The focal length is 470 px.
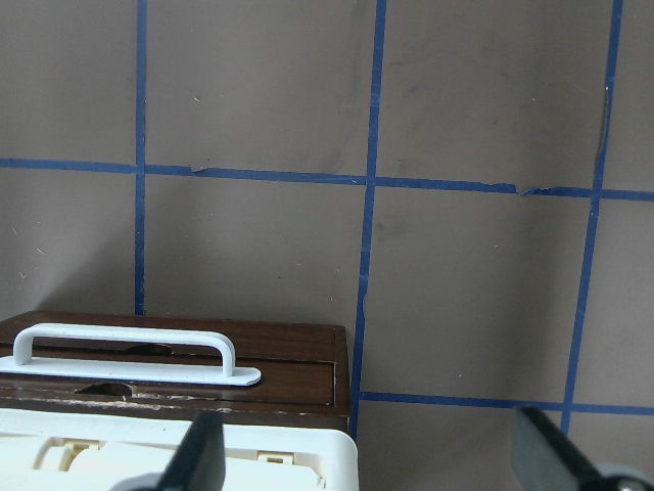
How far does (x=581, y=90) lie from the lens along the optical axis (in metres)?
0.484

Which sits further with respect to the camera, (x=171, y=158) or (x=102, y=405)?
(x=171, y=158)

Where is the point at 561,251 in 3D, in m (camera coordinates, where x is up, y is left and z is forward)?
(-0.009, -0.245, 0.506)

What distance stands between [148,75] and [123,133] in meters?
0.066

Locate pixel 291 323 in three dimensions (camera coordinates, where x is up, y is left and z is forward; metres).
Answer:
(-0.089, 0.045, 0.519)

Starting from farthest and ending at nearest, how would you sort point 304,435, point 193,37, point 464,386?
point 464,386 > point 193,37 > point 304,435

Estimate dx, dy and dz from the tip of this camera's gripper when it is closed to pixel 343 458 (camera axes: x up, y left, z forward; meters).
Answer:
(-0.071, 0.004, 0.127)

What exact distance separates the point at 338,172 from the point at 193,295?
0.683ft

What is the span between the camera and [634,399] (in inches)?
20.76

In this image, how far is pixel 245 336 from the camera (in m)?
0.465

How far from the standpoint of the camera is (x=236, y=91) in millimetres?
489

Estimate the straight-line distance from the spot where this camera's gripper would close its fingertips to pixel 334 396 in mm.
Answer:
195

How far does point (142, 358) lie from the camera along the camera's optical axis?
1.313ft

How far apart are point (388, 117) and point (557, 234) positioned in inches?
8.63

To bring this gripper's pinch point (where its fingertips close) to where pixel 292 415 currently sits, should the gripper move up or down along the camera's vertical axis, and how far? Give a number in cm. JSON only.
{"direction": "down", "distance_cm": 5.7}

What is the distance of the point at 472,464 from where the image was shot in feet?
1.770

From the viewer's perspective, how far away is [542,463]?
124mm

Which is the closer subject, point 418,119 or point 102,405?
point 102,405

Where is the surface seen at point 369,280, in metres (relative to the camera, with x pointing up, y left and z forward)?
(-0.042, -0.040, 0.513)

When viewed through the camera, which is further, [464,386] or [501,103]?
[464,386]

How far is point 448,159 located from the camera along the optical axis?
1.623 ft

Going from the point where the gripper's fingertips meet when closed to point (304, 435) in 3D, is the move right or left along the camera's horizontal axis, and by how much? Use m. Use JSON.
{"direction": "left", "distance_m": 0.029}

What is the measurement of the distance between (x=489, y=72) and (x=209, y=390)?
0.402 m

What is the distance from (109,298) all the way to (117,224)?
0.272 feet

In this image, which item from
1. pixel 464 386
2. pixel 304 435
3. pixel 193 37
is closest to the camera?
pixel 304 435

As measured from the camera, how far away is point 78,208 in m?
0.510

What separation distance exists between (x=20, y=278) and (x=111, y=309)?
0.106 metres
